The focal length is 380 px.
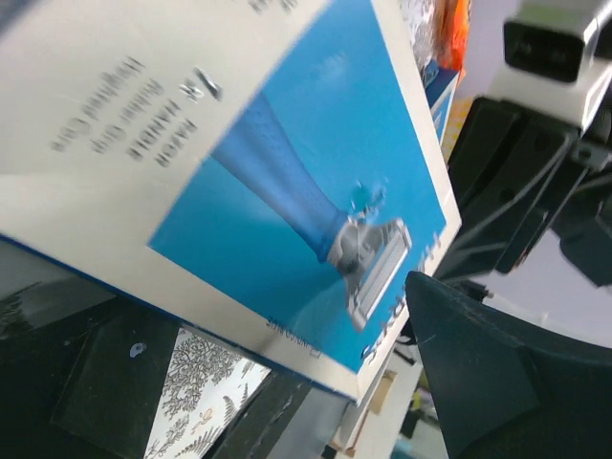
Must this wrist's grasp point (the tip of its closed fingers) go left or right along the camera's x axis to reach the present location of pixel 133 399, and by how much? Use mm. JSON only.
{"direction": "left", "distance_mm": 44}

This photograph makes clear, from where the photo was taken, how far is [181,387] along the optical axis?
0.194 m

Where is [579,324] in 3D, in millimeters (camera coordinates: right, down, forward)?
(514, 167, 676)

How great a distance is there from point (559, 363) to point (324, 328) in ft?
0.286

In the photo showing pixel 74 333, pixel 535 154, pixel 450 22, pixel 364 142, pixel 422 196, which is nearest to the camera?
pixel 74 333

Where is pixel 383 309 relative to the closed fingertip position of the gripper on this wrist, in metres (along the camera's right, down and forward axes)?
(0.040, 0.016, 0.019)

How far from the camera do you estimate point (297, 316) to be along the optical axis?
12.8 cm

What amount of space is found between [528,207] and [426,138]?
0.111 m

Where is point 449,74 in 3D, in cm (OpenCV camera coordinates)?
(16.0, -16.8, 39.3)

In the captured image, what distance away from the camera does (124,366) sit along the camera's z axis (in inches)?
3.82

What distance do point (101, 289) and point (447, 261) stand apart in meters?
0.188

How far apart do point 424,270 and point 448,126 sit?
1.377 ft

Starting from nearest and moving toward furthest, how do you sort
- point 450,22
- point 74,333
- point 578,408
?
point 578,408, point 74,333, point 450,22

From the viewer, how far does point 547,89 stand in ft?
0.699

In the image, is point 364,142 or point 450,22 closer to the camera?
point 364,142

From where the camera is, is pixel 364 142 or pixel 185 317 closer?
pixel 185 317

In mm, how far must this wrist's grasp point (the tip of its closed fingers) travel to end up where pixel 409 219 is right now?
57

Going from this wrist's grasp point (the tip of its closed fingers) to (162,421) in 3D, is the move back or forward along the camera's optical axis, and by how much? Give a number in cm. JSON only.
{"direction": "forward", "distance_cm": 3.9}

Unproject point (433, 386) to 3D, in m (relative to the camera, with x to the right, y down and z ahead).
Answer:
(0.043, 0.048, 0.117)

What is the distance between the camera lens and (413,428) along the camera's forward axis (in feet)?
9.092

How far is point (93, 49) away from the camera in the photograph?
0.231 ft

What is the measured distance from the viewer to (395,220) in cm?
15.5

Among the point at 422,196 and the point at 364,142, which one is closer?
the point at 364,142

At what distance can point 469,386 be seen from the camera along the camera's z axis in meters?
0.093

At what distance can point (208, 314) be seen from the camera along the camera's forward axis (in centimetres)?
10.0

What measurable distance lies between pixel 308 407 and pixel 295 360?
40.0cm

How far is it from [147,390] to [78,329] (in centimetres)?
3.6
